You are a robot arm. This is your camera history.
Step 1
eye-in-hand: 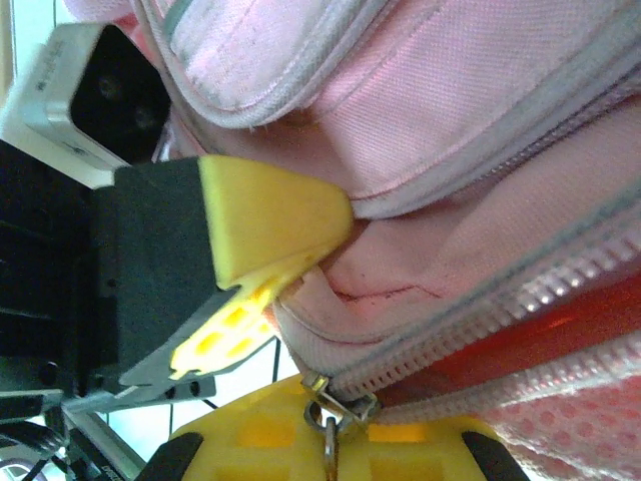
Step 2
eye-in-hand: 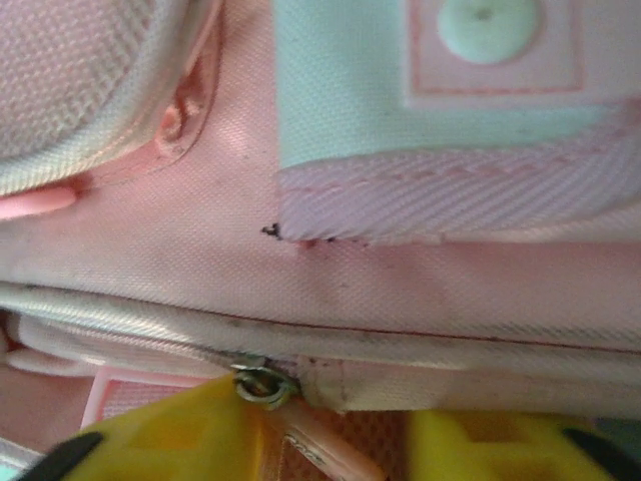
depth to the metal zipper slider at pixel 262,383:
0.068 metres
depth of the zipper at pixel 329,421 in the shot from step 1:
0.067 metres
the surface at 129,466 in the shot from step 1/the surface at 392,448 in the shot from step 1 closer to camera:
the surface at 392,448 in the shot from step 1
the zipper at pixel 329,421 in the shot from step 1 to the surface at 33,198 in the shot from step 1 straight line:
0.096 metres
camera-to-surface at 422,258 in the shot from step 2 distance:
0.062 metres
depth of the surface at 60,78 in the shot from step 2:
0.066 metres
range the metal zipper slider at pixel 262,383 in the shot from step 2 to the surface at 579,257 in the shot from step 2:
0.054 metres
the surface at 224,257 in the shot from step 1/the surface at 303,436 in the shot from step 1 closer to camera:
the surface at 303,436 in the shot from step 1
